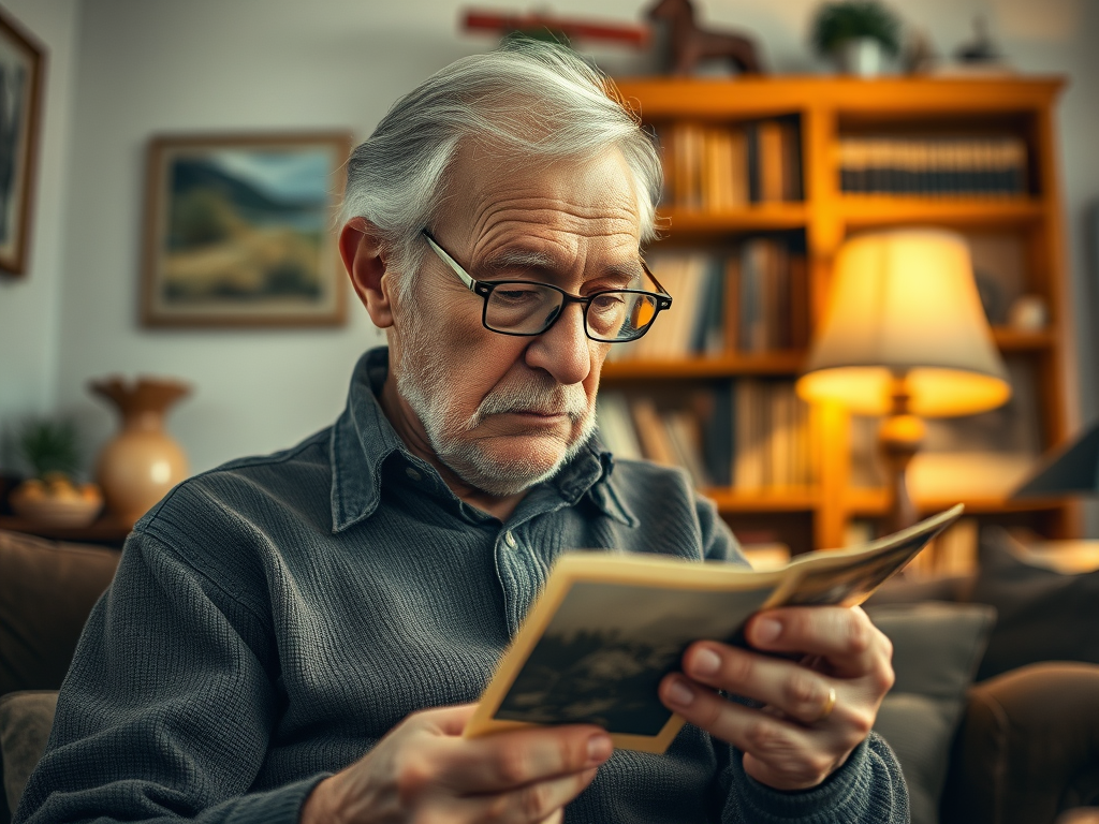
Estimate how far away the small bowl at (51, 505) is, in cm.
256.8
